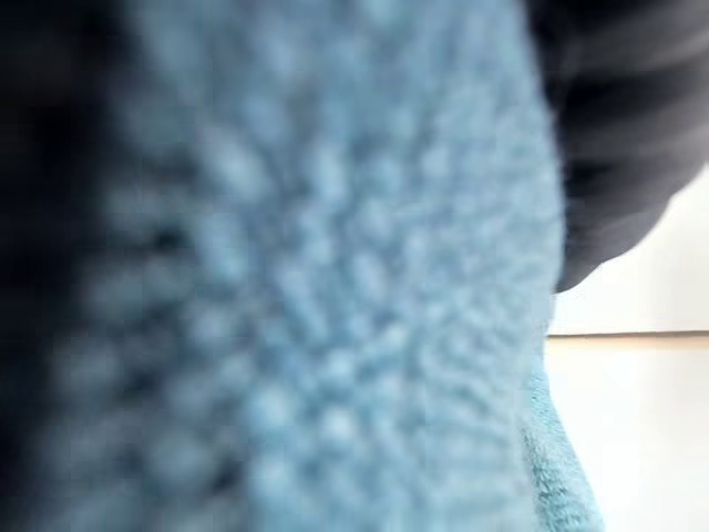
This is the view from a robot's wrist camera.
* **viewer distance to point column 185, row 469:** 27 mm
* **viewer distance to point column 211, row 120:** 27 mm
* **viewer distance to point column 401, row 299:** 33 mm
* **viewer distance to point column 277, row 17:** 26 mm
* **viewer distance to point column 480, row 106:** 34 mm
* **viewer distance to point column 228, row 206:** 29 mm
